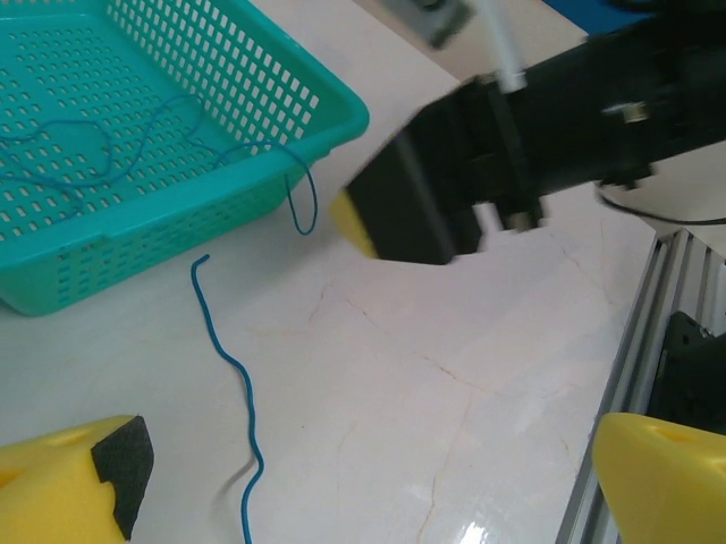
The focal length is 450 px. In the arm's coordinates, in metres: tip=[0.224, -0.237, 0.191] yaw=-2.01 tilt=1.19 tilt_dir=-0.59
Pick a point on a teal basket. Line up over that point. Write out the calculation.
Teal basket: pixel (104, 61)
Going straight down, the gripper lands: below the picture
Offset right in the picture ≈ -0.191 m
Offset up in the picture ≈ 0.364 m
Picture right, in the arm's axes = (cos(yaw), sin(yaw)) = (cos(-2.01), sin(-2.01)) = (-0.425, -0.905)
Picture up, in the arm's axes = (-sin(yaw), cos(yaw)) = (0.905, -0.425)
Move = offset right × picture right + offset up × picture up = -0.191 × (-0.425, -0.905) + 0.364 × (0.905, -0.425) = (0.411, 0.018) m
Goal = tip + move = (0.224, -0.237) + (0.411, 0.018) = (0.635, -0.219) m
Distance to move = √(0.411² + 0.018²) = 0.411 m
Lined up to begin with (within 0.02 m)? 0.411 ≥ 0.02, so no
